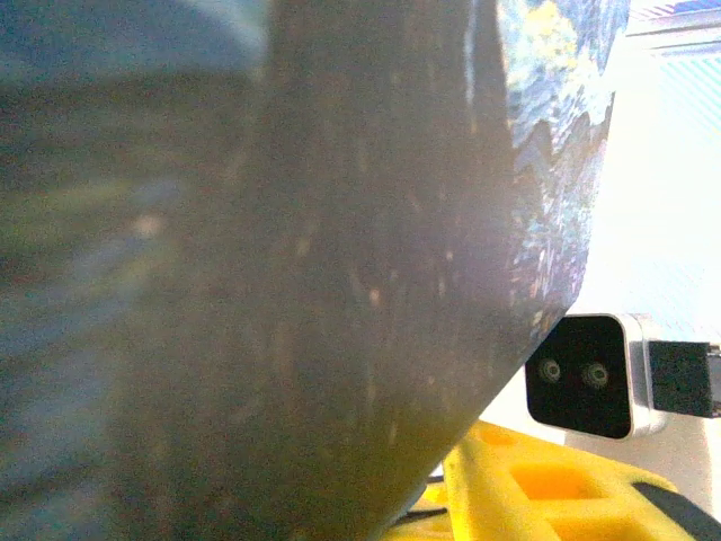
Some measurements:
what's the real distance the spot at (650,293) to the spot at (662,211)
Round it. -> Just about 11 cm.
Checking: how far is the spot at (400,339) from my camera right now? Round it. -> Estimated at 6 cm.
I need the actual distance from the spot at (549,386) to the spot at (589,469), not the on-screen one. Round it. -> Just about 10 cm.
